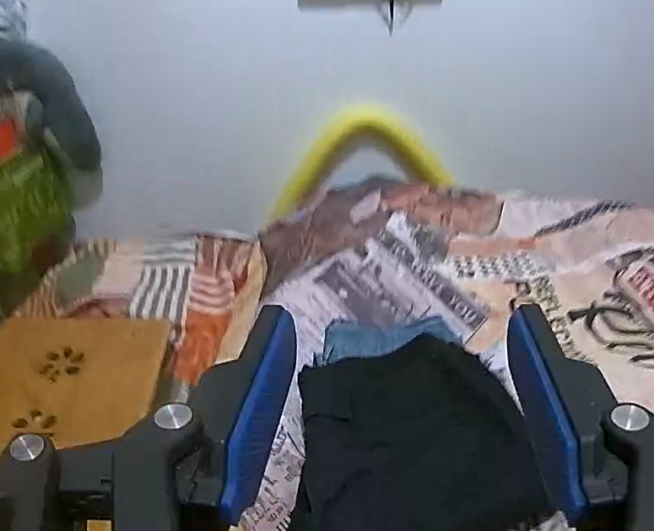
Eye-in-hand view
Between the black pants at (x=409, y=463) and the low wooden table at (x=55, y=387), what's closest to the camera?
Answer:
The black pants
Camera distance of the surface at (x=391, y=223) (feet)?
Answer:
2.6 feet
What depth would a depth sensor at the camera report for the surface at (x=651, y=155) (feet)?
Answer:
5.2 feet
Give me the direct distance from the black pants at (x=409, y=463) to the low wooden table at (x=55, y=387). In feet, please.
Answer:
1.7 feet
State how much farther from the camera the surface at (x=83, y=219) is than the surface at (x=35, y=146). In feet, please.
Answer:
1.0 feet
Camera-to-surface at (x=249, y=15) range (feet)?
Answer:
4.4 feet
